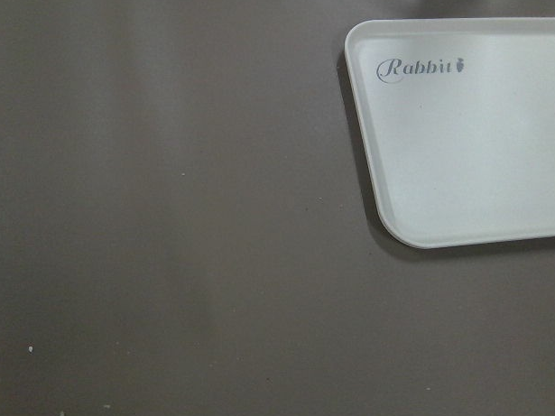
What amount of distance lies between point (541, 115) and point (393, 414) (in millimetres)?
290

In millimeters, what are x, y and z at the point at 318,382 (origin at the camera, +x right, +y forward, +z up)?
(27, 278, -116)

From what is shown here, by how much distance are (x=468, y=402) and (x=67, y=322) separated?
0.901 feet

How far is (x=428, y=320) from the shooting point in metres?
0.299

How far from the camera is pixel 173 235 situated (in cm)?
30.6

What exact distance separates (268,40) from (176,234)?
0.197 m

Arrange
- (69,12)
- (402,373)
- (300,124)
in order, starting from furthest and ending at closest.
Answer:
(69,12) → (300,124) → (402,373)

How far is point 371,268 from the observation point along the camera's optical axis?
0.310 meters

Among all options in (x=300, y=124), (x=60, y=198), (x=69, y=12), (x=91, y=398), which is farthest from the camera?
(x=69, y=12)

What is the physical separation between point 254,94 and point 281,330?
0.195 metres

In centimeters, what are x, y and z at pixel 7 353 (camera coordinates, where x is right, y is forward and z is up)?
(-17.3, 26.8, -9.3)

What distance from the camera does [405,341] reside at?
0.958 feet

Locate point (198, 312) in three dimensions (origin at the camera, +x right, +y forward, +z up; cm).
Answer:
(-5.4, 28.8, -7.2)

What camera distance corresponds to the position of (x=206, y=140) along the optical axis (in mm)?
337

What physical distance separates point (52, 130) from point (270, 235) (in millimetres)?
189

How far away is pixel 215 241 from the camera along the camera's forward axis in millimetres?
307

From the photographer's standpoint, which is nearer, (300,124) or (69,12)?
(300,124)

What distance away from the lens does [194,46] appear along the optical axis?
37.1 cm

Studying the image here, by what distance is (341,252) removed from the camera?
312mm

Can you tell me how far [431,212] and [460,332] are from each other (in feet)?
0.301

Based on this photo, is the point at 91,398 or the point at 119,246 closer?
the point at 91,398

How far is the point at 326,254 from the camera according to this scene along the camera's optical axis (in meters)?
0.311

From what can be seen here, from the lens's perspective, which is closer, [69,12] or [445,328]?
[445,328]
